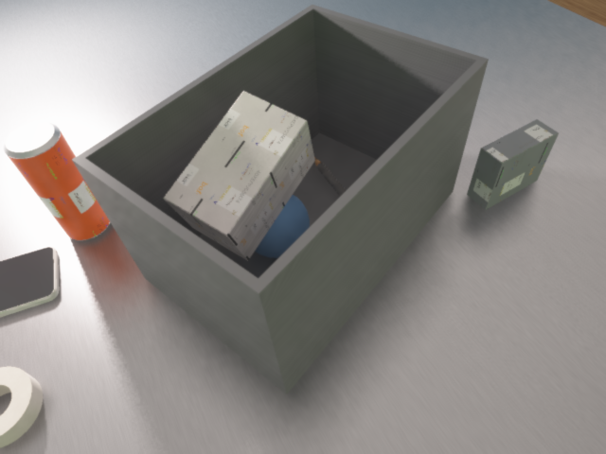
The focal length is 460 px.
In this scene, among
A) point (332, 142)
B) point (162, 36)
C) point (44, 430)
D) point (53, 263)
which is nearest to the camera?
point (44, 430)

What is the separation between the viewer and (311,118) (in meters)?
0.582

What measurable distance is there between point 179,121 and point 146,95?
33.7 cm

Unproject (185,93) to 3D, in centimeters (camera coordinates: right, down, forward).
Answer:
(-10.4, -11.8, 40.3)

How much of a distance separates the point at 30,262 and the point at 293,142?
33.2cm

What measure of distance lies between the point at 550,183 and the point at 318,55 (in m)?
0.308

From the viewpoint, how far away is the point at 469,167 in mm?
558

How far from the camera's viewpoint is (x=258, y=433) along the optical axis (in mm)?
379

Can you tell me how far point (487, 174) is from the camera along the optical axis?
1.590ft

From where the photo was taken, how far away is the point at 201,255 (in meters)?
0.294

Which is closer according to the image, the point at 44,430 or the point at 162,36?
the point at 44,430

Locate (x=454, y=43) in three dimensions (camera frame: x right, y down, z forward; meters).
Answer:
(0.246, -0.298, 0.739)

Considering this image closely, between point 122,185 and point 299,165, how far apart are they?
0.158 metres

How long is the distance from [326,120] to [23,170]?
13.57 inches

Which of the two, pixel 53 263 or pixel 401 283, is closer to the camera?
pixel 401 283

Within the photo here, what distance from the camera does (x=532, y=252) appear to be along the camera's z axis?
47.4 cm

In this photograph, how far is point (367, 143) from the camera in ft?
1.856

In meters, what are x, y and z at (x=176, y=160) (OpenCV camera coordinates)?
(-0.120, -0.063, 0.433)

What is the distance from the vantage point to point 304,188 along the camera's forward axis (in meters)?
0.551

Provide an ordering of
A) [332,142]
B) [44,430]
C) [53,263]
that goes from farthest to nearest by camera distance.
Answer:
[332,142]
[53,263]
[44,430]

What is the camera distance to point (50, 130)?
44.0 cm

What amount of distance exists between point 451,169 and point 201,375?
1.061ft
